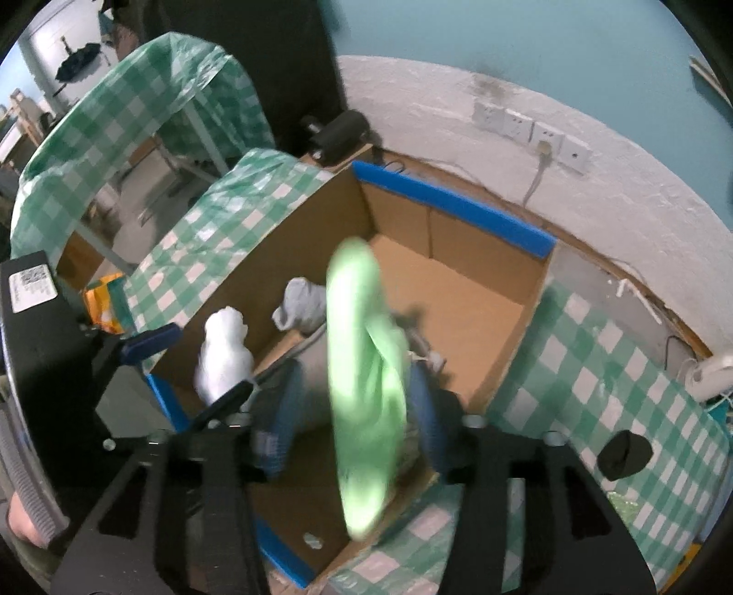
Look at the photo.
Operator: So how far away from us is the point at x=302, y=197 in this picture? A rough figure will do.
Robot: approx. 43 cm
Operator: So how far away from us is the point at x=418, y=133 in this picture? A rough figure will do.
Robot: approx. 81 cm
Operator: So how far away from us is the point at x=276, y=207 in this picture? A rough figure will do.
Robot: approx. 44 cm
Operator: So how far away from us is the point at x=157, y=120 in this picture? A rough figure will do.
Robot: approx. 36 cm
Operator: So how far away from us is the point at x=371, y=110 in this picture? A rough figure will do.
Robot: approx. 84 cm
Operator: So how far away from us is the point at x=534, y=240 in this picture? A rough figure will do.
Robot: approx. 19 cm
